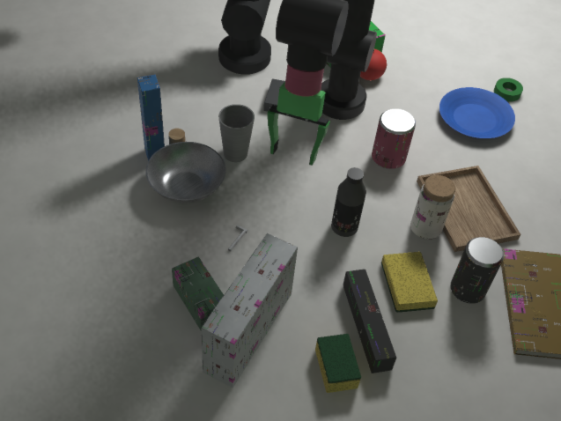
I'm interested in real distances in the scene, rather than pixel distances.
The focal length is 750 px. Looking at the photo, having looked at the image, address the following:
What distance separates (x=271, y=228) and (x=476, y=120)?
0.57 m

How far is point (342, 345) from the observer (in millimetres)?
1279

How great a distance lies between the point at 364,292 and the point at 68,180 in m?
0.65

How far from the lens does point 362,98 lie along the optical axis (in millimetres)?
1696

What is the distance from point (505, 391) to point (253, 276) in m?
0.47

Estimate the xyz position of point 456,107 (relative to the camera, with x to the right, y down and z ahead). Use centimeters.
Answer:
(40.1, -23.6, 174.1)

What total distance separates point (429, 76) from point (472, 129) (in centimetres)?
19.7

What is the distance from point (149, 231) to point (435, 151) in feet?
2.12

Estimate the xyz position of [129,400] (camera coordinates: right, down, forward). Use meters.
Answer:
(-0.251, 0.315, 1.230)

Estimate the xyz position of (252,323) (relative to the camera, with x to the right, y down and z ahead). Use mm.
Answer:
(-45, 181, 1199)

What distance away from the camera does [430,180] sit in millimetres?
1420

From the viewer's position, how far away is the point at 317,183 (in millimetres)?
1569

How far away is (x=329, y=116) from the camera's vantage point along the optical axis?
1.69 meters

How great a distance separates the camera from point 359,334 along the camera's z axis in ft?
4.38

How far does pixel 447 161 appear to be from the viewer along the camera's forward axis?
5.359ft

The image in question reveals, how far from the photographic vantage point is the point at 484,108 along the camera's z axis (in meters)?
1.74

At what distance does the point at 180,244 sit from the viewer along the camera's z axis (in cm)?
144.4

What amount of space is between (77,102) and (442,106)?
826 millimetres
